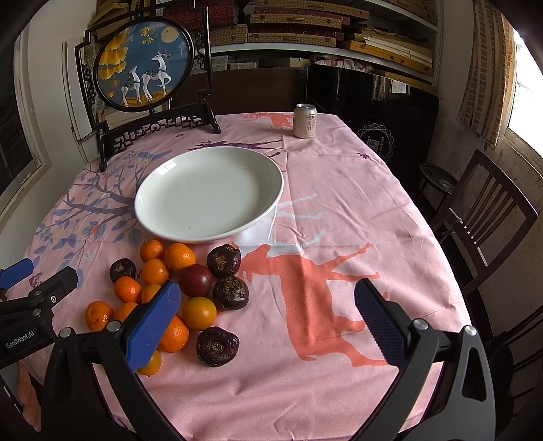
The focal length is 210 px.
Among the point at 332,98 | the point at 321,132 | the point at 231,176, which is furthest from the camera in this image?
the point at 332,98

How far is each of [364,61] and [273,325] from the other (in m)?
1.52

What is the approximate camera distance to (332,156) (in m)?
0.44

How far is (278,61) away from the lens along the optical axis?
1.02m

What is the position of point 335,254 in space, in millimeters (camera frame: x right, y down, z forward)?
(87, 44, 264)

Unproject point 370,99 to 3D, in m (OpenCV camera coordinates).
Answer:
(0.607, -0.729, 0.983)

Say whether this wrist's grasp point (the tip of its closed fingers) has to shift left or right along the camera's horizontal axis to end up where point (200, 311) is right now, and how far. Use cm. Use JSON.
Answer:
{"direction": "left", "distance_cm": 6.8}

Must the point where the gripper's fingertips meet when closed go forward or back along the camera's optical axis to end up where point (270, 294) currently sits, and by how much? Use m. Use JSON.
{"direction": "forward", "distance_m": 0.100}

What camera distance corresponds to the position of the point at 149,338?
0.07 metres

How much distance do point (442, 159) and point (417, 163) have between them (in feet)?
0.68

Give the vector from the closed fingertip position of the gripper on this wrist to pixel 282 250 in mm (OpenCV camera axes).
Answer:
(16, 2, 142)

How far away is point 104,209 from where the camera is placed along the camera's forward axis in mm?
330

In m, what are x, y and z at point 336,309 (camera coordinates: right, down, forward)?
(0.075, 0.098, 0.209)

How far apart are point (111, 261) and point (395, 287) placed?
401 mm

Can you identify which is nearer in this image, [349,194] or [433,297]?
[433,297]

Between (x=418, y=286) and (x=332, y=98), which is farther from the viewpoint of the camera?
(x=332, y=98)

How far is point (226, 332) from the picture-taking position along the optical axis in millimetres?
179

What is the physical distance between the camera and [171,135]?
562 mm

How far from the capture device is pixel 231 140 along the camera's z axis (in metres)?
0.51

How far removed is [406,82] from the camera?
0.90 m

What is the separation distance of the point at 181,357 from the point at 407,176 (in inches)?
63.59

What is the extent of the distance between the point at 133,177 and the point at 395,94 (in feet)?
4.59

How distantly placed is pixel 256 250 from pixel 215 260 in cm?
5.8

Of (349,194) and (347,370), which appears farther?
(349,194)

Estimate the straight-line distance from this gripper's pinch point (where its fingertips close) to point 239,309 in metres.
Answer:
0.10

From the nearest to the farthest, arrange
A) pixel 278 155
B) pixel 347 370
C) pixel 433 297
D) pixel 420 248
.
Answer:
1. pixel 347 370
2. pixel 433 297
3. pixel 420 248
4. pixel 278 155

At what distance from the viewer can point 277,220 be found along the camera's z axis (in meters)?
0.31
